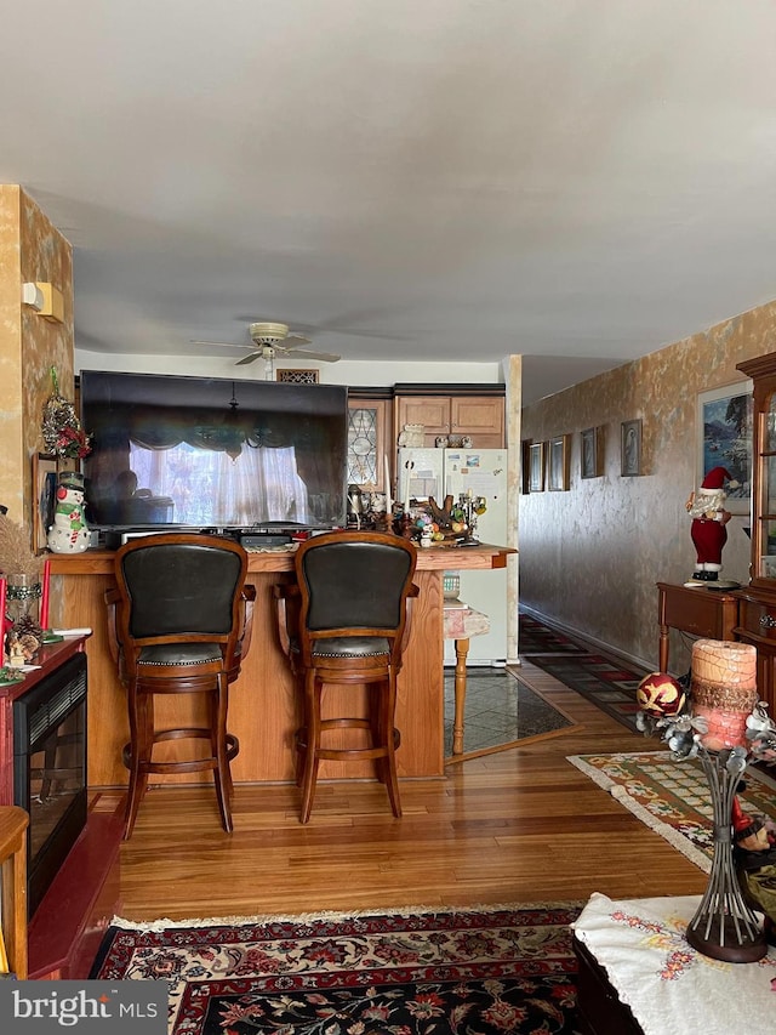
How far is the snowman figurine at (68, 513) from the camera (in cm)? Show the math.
Endpoints: (68, 472), (68, 554)
Physical span ≈ 33.6 cm
Span in pixels = 554 − 472 = 82 px
Focal length ≈ 770 px
Distance from the camera = focal length × physical span ÷ span in pixels = 770 × 33.6 ÷ 82 = 315.5 cm
